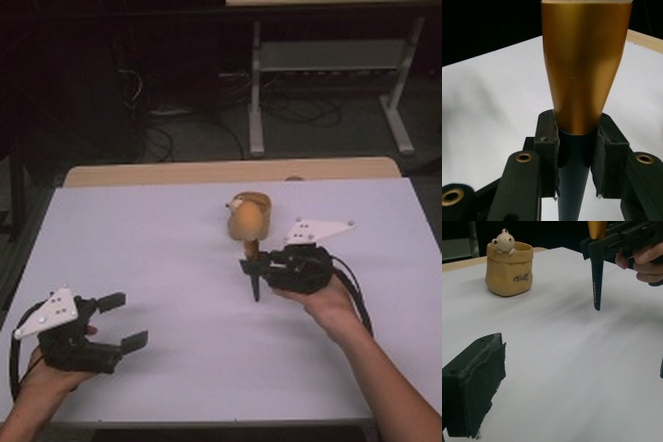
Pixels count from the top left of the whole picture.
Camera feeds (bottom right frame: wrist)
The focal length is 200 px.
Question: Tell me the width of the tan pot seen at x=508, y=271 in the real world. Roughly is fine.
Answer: 0.07 meters.

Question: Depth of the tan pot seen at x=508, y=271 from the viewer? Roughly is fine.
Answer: 0.33 meters.

